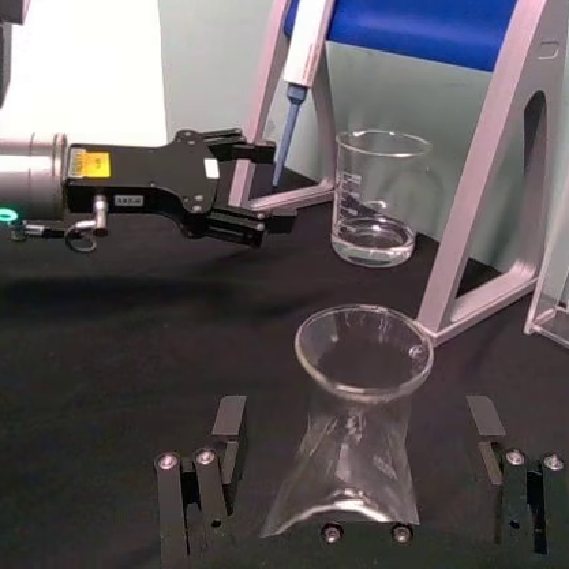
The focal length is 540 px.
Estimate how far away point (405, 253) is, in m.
0.541
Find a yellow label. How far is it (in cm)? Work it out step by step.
Location: (90, 165)
Endpoints: (74, 163), (109, 165)
Size in pixels = sqrt((109 - 74)**2 + (165 - 163)**2) = 35 px
True size ~ 2.1 cm
Depth = focal length * true size / size in pixels = 540 * 2.1 / 35 = 32.4 cm
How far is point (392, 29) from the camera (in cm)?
44.6
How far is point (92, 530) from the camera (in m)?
0.261
